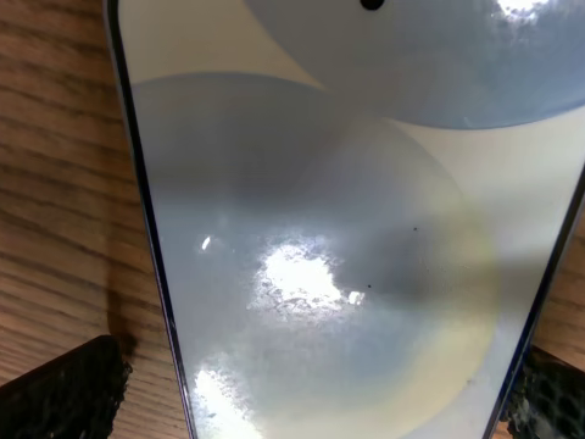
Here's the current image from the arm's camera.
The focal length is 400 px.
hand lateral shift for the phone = 0.9 cm right
